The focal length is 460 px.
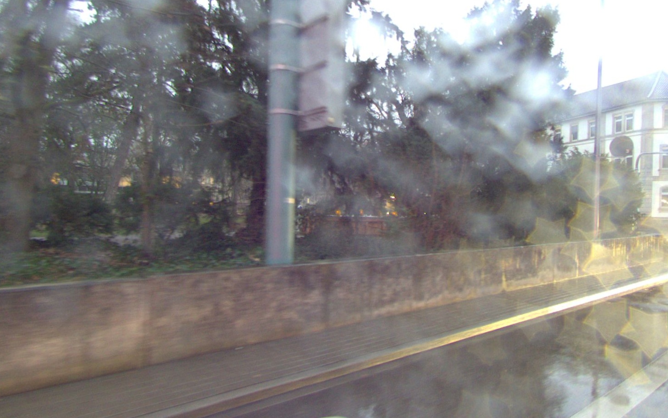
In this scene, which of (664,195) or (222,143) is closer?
(222,143)

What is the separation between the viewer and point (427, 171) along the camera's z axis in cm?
1022

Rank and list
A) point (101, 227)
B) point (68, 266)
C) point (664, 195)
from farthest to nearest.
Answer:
1. point (664, 195)
2. point (101, 227)
3. point (68, 266)

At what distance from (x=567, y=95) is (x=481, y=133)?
2.57 m

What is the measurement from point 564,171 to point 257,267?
12.9 m

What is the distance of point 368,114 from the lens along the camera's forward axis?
1430cm

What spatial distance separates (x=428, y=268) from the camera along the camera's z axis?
22.2 feet

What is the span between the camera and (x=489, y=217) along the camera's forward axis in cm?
1089

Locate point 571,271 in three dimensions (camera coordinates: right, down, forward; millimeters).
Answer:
(5257, 1329, 10230)

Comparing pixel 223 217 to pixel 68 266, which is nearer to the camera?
pixel 68 266

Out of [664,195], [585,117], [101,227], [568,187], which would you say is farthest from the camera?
[585,117]

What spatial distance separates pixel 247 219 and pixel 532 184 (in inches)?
351

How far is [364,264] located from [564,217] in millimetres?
9345

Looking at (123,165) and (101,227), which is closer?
(101,227)

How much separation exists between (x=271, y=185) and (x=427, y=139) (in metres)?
4.77

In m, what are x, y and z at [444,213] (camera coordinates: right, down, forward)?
(2.32, 0.09, 9.64)

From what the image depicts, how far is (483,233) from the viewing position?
10955 mm

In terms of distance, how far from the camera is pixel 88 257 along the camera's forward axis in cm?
999

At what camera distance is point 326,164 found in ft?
41.1

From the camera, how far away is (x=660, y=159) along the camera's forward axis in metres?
44.7

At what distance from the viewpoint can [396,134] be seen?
34.2 ft

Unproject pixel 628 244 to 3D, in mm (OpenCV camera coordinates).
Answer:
(8020, 943, 12658)

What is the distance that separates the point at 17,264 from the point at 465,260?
814 centimetres
